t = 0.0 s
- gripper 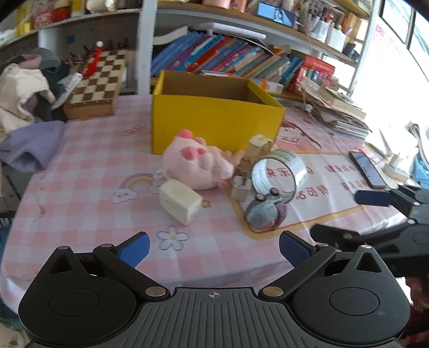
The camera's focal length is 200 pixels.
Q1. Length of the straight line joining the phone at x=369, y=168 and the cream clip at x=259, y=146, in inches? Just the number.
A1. 17.3

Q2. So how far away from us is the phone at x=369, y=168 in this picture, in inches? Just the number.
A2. 18.6

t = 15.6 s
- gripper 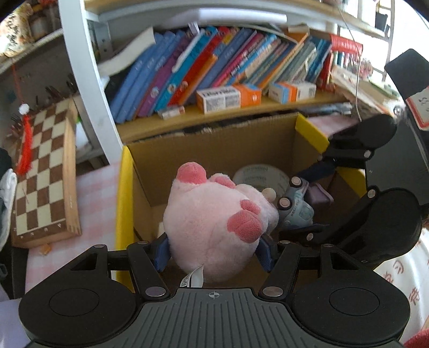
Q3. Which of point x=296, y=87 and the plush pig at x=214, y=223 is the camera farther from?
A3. point x=296, y=87

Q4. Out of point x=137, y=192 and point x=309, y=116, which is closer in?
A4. point x=137, y=192

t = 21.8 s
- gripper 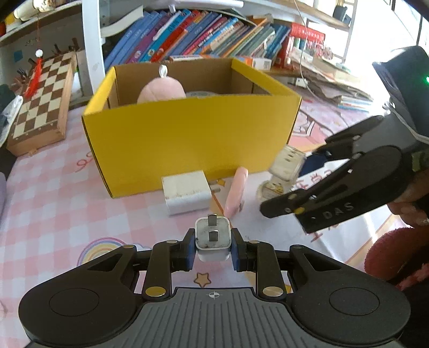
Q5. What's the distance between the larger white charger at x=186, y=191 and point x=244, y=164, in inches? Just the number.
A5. 3.5

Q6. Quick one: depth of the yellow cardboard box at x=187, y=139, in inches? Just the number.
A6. 8.0

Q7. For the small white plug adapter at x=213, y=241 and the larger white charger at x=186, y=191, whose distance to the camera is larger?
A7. larger white charger

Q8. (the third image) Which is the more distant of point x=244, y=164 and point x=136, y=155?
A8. point x=244, y=164

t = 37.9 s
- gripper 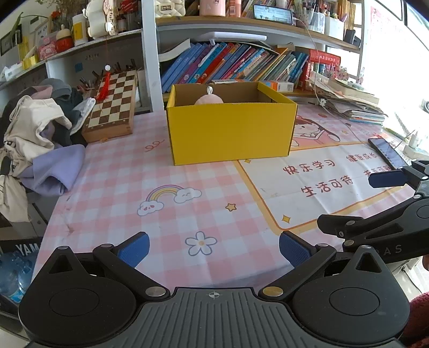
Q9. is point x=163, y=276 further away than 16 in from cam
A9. No

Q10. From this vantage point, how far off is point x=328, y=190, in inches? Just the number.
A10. 12.6

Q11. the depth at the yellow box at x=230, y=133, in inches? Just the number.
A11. 13.8

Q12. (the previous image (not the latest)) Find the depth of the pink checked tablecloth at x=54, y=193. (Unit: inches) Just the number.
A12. 8.8

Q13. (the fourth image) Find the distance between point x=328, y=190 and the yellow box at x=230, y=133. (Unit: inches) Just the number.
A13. 8.1

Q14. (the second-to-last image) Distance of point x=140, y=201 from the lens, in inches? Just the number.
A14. 9.1

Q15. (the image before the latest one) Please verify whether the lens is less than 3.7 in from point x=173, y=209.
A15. No

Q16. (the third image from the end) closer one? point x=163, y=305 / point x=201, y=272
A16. point x=163, y=305

